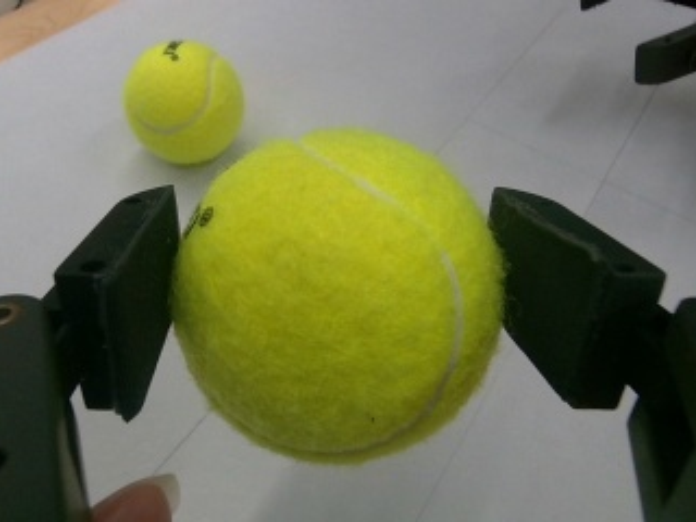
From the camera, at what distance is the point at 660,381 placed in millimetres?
77

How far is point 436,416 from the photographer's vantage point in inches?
3.61

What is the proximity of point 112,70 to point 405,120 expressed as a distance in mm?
212

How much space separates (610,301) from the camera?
0.081m

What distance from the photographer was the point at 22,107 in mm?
296

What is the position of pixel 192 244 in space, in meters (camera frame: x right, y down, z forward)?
(-0.032, -0.003, 0.094)

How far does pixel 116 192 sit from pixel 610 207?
288 mm

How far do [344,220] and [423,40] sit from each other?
34.5 cm

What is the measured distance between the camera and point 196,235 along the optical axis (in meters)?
0.094

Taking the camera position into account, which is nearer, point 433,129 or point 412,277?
point 412,277

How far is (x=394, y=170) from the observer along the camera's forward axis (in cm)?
9.1

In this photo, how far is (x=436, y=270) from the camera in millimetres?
86

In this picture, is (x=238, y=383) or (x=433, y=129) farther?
(x=433, y=129)

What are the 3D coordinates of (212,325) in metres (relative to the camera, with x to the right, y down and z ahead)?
(-0.026, 0.012, 0.089)

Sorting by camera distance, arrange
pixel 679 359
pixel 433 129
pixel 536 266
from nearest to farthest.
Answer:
pixel 679 359, pixel 536 266, pixel 433 129

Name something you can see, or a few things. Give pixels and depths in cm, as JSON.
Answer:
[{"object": "held ball", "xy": [336, 294], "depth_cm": 8.2}]

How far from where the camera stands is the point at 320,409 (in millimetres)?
85

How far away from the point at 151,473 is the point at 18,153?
0.217m
